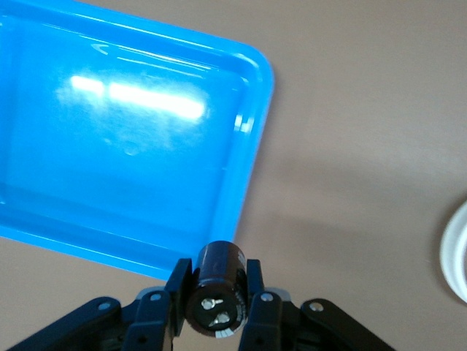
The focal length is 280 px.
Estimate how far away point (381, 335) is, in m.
0.35
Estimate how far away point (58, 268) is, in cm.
35.4
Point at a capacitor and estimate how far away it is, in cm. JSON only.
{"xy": [216, 305], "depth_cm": 12.6}
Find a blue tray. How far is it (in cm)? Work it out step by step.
Position in the image: (133, 117)
Edges: (82, 257), (143, 19)
Span in the image = √((143 − 82)² + (257 − 19)²) = 246 px
True span ≈ 26.2 cm
Distance = focal length × true span / span in the image = 280 × 26.2 / 246 = 29.8 cm
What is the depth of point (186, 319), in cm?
13.0
